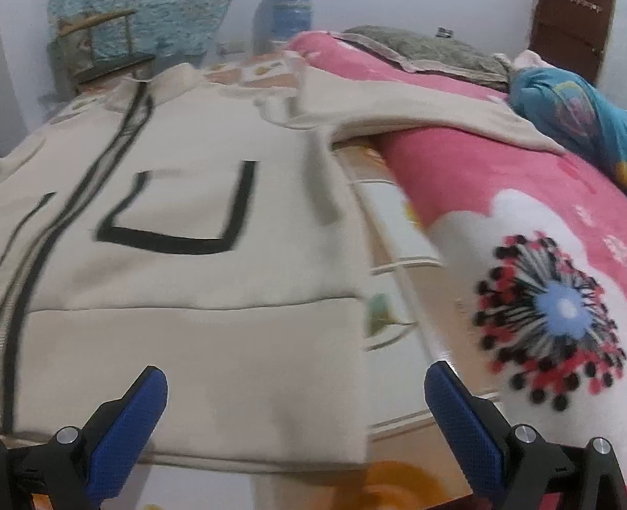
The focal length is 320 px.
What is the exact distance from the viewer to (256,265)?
0.199 meters

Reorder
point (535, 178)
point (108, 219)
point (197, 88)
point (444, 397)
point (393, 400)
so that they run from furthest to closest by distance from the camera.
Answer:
point (197, 88), point (535, 178), point (108, 219), point (393, 400), point (444, 397)

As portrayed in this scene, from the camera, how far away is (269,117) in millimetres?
371

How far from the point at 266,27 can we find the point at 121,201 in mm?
2009

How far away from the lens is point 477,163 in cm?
26.9

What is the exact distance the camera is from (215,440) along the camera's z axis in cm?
13.2

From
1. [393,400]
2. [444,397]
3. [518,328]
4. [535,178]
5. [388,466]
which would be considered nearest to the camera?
[444,397]

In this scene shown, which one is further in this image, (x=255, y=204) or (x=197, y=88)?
(x=197, y=88)

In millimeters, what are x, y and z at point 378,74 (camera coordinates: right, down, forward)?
(115, -311, 479)

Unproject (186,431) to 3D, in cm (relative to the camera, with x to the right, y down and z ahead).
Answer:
(-6.3, 8.8, 13.3)

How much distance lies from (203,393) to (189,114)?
367mm

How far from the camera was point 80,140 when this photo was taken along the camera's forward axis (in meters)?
0.342

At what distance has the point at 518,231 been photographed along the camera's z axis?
8.12 inches

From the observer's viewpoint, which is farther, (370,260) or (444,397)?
(370,260)

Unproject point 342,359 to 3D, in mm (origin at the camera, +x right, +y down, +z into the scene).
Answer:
(14, 50, 148)

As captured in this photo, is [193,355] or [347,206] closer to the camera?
[193,355]

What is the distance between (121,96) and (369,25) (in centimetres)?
61.6

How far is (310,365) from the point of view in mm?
150

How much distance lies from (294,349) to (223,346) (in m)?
0.039

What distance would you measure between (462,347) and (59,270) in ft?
0.890

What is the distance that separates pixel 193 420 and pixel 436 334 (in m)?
0.141

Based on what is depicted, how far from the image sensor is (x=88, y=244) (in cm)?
19.9

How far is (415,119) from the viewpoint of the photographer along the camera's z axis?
0.312 metres
